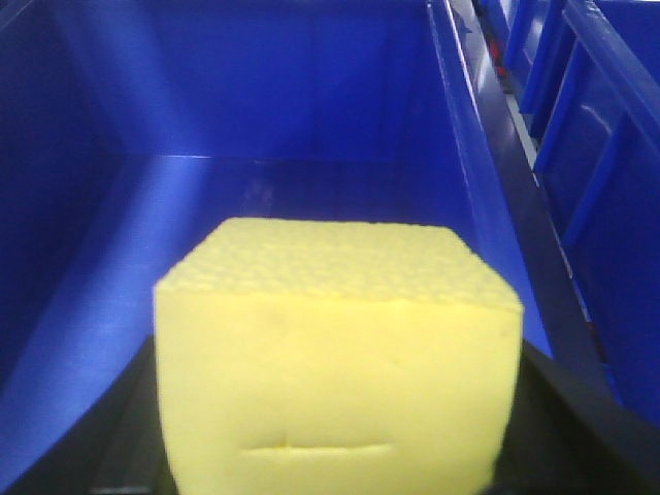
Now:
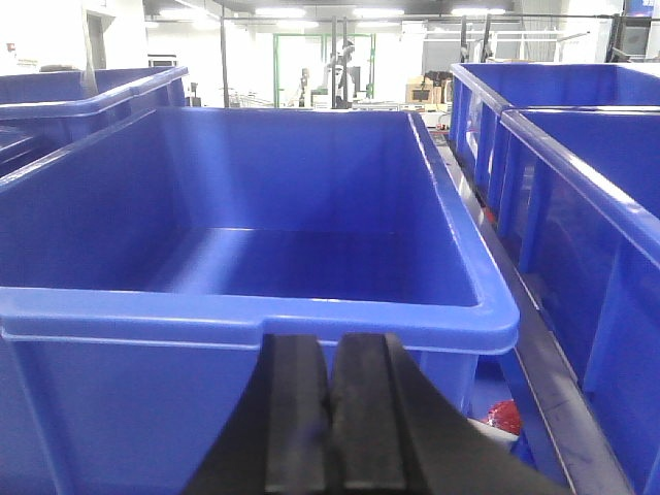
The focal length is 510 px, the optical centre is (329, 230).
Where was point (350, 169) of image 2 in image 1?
[338, 79]
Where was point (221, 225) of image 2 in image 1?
[166, 151]
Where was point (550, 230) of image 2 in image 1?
[624, 224]
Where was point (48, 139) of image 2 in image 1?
out of view
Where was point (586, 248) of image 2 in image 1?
out of view
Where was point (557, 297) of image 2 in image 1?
[620, 322]
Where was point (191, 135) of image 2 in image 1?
[102, 27]
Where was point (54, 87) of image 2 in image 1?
out of view
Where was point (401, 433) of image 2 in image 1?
on the gripper
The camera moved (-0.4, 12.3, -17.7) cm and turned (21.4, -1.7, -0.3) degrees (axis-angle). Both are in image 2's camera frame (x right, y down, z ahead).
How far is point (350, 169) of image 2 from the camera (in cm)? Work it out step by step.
Same point in image 1: (338, 79)
Lens distortion: small
Without the rotation = (338, 79) rotated by (-21.4, 1.7, 0.3) degrees = (353, 274)
Parallax in y = 274 - 169 = 105 px
Pixels from centre = 274 - 230 = 44 px
Depth = (focal length * move down - pixels from centre * move ahead) / parallax = (510 * 12.3 - 44 * (-17.7)) / 105 = (6273 - (-778.8)) / 105 = 7051.8 / 105 = 67.2 cm
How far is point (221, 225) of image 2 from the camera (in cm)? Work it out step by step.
Same point in image 1: (166, 151)
Lens distortion: small
Without the rotation = (166, 151) rotated by (-21.4, 1.7, 0.3) degrees = (181, 343)
Parallax in y = 343 - 225 = 118 px
Pixels from centre = 343 - 230 = 113 px
Depth = (focal length * move down - pixels from centre * move ahead) / parallax = (510 * 12.3 - 113 * (-17.7)) / 118 = (6273 - (-2000.1)) / 118 = 8273.1 / 118 = 70.1 cm
